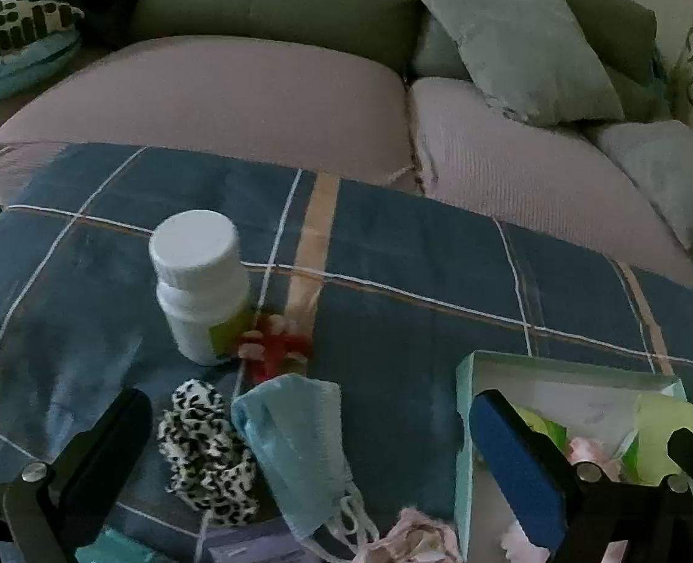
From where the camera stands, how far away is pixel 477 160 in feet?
1.726

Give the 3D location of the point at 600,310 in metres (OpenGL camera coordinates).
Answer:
(0.292, -0.032, -0.356)

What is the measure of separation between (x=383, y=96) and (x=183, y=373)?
1.971ft

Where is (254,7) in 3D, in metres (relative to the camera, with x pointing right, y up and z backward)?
(-0.201, 0.655, -0.700)

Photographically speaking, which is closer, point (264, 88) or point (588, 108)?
point (264, 88)

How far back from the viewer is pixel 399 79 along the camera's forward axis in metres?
0.793

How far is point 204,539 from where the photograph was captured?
17.2 cm

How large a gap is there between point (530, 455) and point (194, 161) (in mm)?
413

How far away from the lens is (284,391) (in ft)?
0.667

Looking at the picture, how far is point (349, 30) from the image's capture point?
74.6 centimetres

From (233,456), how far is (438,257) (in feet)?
0.829

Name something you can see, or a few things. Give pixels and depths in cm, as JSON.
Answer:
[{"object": "green-rimmed white box", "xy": [463, 464], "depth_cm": 21.3}, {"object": "white pill bottle", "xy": [200, 280], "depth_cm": 18.5}, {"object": "leopard-print scrunchie", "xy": [203, 452], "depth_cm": 17.7}, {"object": "red toy", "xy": [274, 348], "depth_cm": 23.5}, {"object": "plaid cloth", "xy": [402, 262], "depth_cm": 33.3}, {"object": "blue face mask", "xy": [301, 452], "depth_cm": 18.9}]

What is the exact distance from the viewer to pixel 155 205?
0.322 meters

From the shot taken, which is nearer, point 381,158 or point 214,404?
point 214,404

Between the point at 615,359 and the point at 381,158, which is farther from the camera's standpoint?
the point at 381,158

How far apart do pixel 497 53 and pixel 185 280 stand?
2.516 feet

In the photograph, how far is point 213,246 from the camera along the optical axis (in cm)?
18.9

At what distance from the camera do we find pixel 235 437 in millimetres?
184
